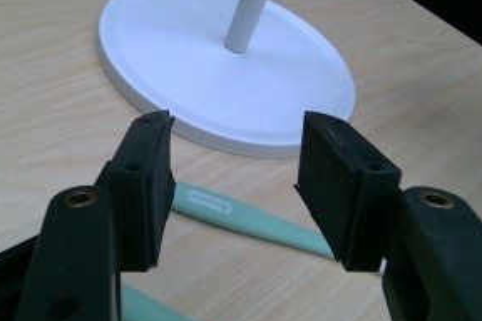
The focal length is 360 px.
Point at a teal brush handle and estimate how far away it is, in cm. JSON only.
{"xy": [221, 211], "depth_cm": 18.5}
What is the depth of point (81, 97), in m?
0.222
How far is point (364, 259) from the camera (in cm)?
8.5
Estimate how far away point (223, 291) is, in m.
0.166
